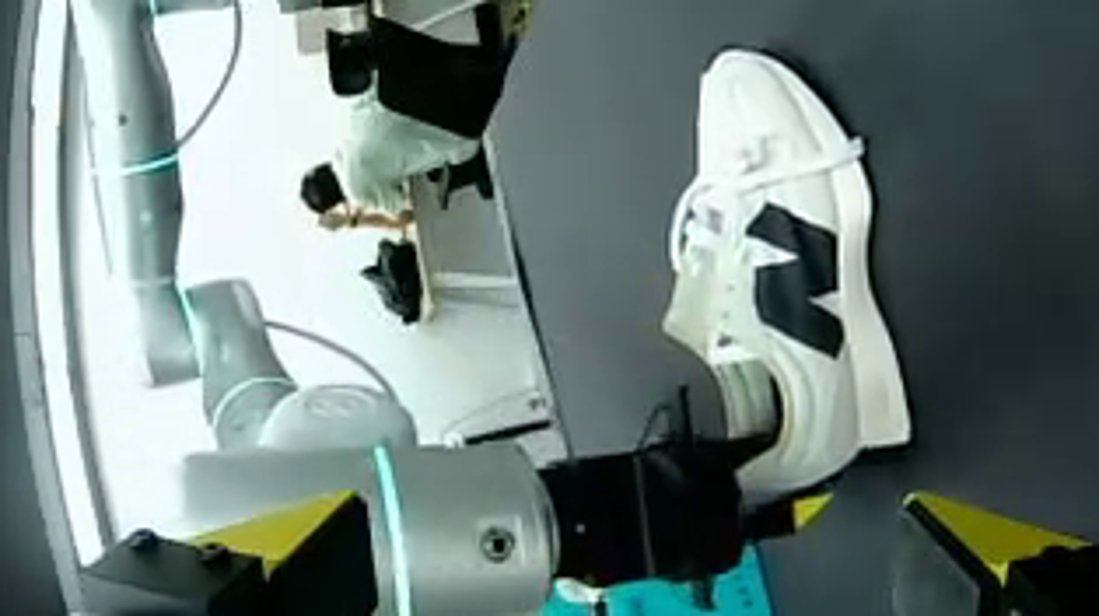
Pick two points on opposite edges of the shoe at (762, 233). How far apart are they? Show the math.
Actual size ≈ 28.5 cm
Edge pixels: (731, 50), (805, 485)
Apparent size = √((805 − 731)² + (485 − 50)²) = 441 px
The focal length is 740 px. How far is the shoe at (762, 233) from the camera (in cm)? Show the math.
Depth = focal length × actual size ÷ apparent size = 740 × 28.5 ÷ 441 = 47.8 cm
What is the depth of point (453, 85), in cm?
250.3
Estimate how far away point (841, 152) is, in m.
0.44
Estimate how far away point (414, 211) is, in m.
2.93
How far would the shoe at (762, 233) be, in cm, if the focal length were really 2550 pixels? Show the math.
Depth = focal length × actual size ÷ apparent size = 2550 × 28.5 ÷ 441 = 164.8 cm
